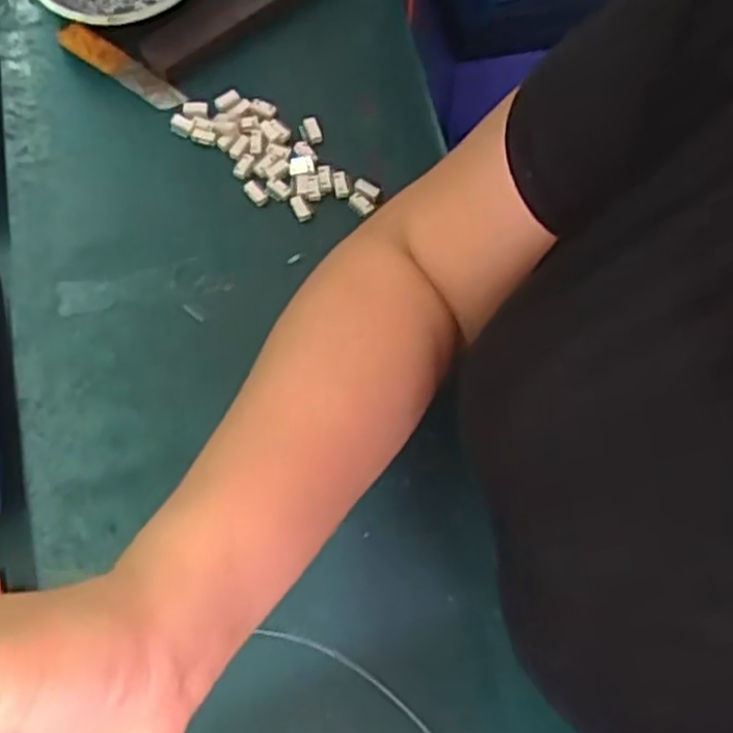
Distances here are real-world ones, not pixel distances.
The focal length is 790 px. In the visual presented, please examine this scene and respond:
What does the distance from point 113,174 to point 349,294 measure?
242 millimetres

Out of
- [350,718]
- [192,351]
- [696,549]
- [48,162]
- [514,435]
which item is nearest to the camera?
[696,549]

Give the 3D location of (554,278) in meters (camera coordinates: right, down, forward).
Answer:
(0.066, -0.031, 0.278)

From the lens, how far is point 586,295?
10.21 inches

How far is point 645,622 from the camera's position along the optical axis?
0.231 meters

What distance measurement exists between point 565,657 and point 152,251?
1.123 feet

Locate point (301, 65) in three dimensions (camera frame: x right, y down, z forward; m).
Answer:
(-0.044, -0.202, 0.527)

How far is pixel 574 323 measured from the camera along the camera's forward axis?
0.262 meters

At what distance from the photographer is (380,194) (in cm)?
49.8

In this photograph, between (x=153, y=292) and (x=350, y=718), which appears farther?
(x=153, y=292)

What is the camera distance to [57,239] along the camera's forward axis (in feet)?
1.600

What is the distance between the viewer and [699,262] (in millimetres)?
228

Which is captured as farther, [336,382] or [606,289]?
[336,382]

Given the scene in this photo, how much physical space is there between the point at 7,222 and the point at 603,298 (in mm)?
396

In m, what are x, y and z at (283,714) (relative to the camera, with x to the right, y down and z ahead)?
(-0.041, 0.174, 0.392)

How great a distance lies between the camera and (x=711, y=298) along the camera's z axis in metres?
0.228

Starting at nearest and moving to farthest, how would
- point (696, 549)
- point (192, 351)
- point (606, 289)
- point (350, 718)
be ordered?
point (696, 549) < point (606, 289) < point (350, 718) < point (192, 351)

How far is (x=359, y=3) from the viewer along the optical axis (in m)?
0.554

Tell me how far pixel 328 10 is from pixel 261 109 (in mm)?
96

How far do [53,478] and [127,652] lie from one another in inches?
10.11

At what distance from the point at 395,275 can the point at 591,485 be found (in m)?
0.135

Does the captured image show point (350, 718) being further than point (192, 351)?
No

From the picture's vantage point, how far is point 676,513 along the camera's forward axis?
230 millimetres
